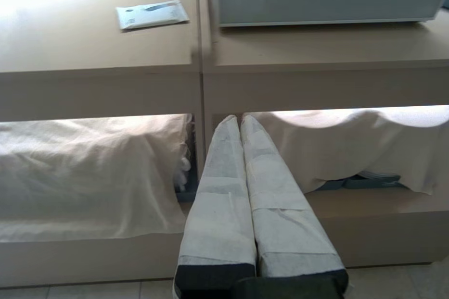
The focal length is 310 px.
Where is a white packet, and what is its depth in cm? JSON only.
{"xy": [145, 16], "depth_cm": 56.5}
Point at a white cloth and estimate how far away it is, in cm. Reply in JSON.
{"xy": [65, 179], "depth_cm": 78.5}
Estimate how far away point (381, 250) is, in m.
1.026
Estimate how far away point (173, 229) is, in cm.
82.9
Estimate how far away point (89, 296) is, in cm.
107.6
